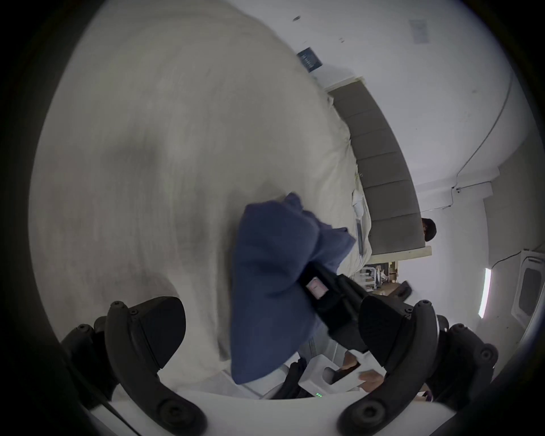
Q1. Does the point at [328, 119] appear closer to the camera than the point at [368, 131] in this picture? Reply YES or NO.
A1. YES

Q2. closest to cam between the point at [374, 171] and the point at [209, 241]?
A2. That would be the point at [209, 241].

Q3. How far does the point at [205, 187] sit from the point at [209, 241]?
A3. That's roughly 0.041 m.

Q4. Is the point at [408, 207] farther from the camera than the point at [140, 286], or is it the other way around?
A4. The point at [408, 207] is more distant.

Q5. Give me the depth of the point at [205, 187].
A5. The depth is 0.117 m.

